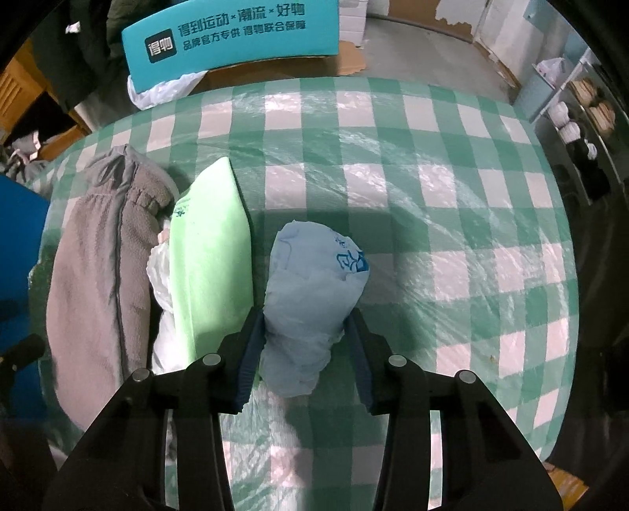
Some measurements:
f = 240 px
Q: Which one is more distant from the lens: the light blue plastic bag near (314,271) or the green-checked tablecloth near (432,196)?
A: Looks like the green-checked tablecloth.
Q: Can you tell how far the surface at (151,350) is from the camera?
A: Maybe 4.5 inches.
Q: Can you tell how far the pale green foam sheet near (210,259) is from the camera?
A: 5.0 inches.
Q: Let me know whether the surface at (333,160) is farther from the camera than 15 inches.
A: nope
